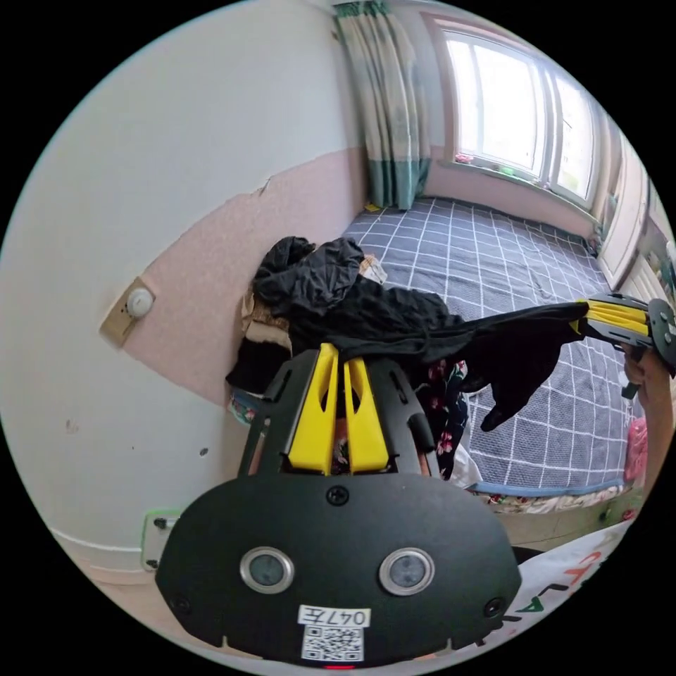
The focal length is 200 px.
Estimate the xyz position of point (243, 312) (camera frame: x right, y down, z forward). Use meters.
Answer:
(-0.377, -0.118, 0.712)

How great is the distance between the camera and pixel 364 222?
4.505 feet

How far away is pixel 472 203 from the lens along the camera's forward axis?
1.285 metres

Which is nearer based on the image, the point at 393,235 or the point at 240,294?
the point at 240,294

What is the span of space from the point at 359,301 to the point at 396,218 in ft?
3.847

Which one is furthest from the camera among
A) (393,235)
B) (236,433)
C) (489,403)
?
(393,235)

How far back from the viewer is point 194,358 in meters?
0.588

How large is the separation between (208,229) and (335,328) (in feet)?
1.741

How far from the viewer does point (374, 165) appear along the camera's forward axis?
3.928 feet

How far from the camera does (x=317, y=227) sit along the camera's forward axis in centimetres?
103.3

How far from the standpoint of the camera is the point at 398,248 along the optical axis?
1.124 metres

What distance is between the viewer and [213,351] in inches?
26.01

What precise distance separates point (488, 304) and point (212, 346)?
1221mm

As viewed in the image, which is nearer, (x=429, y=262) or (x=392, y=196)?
(x=429, y=262)

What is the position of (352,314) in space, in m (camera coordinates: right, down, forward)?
(0.035, -0.084, 0.581)

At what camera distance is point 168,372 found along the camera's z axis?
49.5 centimetres

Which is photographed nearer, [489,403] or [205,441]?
[489,403]

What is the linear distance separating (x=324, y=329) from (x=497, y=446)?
0.710m

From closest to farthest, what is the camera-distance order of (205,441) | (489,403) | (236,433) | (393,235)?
(489,403) → (205,441) → (236,433) → (393,235)

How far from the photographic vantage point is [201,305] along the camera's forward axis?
1.859ft

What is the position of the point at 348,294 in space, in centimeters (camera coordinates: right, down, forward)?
(2.5, -16.3, 65.9)

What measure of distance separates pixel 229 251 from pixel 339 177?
964mm

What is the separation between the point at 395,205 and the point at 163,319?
1.780 metres
